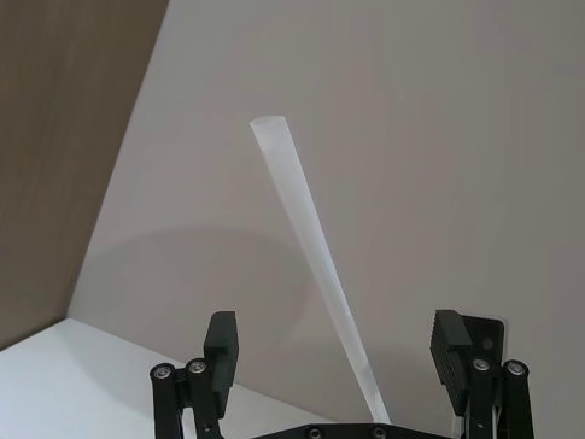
The spot at (542, 36) and the spot at (501, 407): which one is nearer to the camera?
=> The spot at (501, 407).
which one is more distant the spot at (253, 53) or the spot at (34, 109)
=> The spot at (253, 53).
What's the straight distance from the spot at (253, 53) over to the spot at (191, 294)?
=> Approx. 0.368 meters.
Estimate how far from the lens the spot at (502, 269) is.
=> Approx. 0.655 meters.
Calculate the distance from the spot at (501, 407) to the spot at (226, 144).
=> Approx. 0.596 meters.
